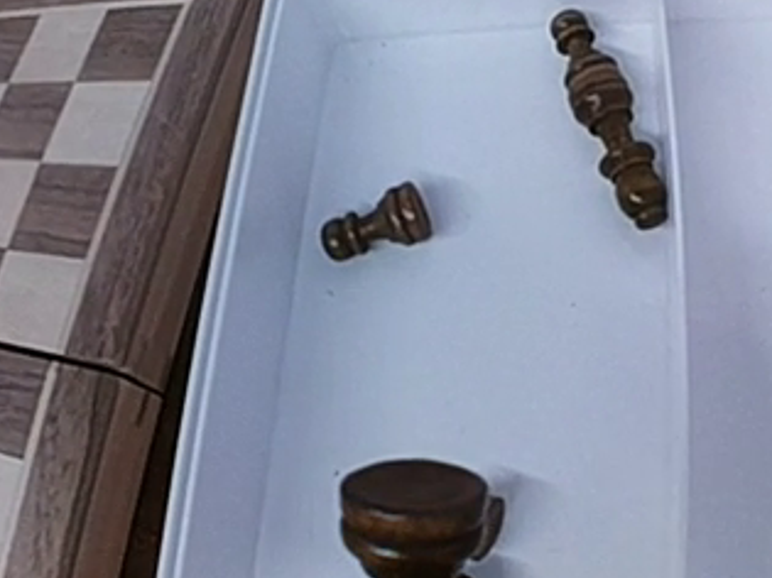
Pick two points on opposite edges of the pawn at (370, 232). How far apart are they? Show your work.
Physical size ~ 2.9 cm
Edges: (327, 254), (426, 205)
Apparent size = sqrt((426 - 327)**2 + (254 - 205)**2) = 110 px
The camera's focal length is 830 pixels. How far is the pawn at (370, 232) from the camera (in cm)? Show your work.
Distance = focal length * physical size / apparent size = 830 * 2.9 / 110 = 21.9 cm
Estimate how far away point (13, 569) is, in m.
0.181
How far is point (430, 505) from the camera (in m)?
0.082
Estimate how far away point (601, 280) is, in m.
0.203
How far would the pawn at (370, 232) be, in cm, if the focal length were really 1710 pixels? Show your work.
Distance = focal length * physical size / apparent size = 1710 * 2.9 / 110 = 45.1 cm
